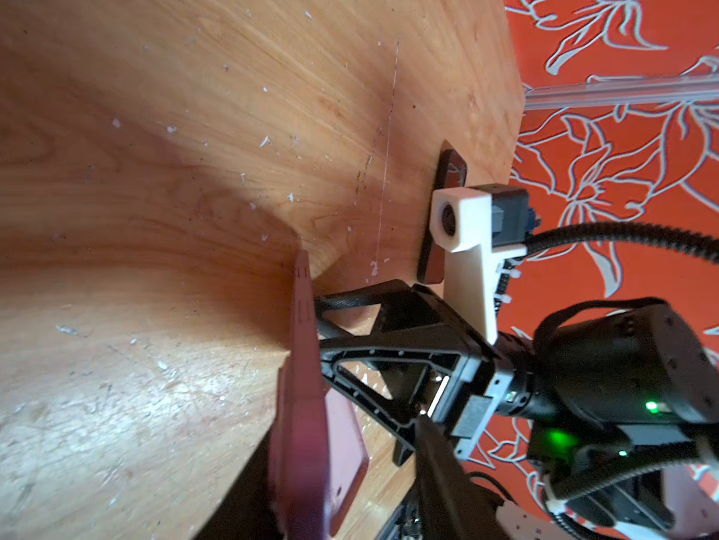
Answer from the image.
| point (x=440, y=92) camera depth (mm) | 315 |
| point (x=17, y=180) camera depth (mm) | 86 |
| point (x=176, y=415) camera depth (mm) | 143 |
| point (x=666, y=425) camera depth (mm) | 164 |
